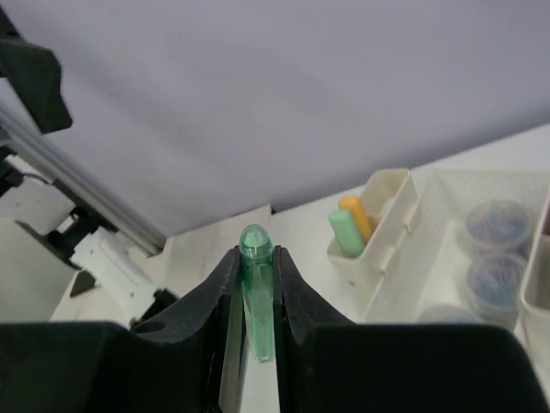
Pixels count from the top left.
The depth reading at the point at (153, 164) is 67.0 centimetres.
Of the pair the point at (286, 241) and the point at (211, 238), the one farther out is the point at (211, 238).
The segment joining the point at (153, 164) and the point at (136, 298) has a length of 28.8 centimetres.
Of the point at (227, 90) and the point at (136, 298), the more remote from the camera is the point at (227, 90).
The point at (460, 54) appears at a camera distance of 46.2 centimetres.
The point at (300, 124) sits 56.8 centimetres from the camera.
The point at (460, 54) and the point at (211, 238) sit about 52.7 centimetres from each other.
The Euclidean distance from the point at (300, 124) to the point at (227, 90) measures 12.3 centimetres.
